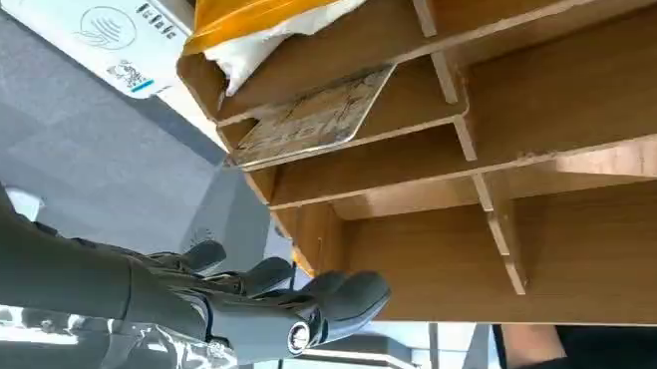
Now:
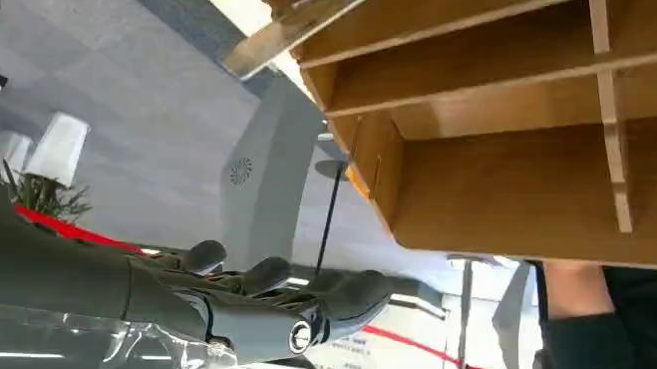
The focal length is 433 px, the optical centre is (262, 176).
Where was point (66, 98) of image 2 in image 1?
[18, 174]
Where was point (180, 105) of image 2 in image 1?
[137, 176]
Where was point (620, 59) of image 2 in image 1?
[485, 166]
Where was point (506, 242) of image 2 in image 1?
[432, 305]
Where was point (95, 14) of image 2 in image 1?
[49, 92]
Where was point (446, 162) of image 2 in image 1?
[378, 238]
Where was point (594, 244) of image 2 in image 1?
[500, 307]
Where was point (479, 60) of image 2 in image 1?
[387, 162]
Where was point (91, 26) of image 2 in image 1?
[45, 104]
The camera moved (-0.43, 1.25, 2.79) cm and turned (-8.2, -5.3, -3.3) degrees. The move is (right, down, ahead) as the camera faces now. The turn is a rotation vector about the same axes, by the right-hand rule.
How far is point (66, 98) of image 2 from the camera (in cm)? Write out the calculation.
Match in image 1: (18, 174)
Lens distortion: small
Without the rotation = (18, 174) rotated by (8.2, 5.3, 3.3) degrees = (68, 101)
Disparity in y = 101 - 98 = 3 px, too small to triangulate
Estimated depth ≈ 247.7 cm
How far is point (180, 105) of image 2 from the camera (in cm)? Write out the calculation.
Match in image 1: (137, 176)
Lens distortion: small
Without the rotation = (137, 176) rotated by (8.2, 5.3, 3.3) degrees = (180, 108)
Disparity in y = 108 - 105 = 3 px, too small to triangulate
Estimated depth ≈ 221.9 cm
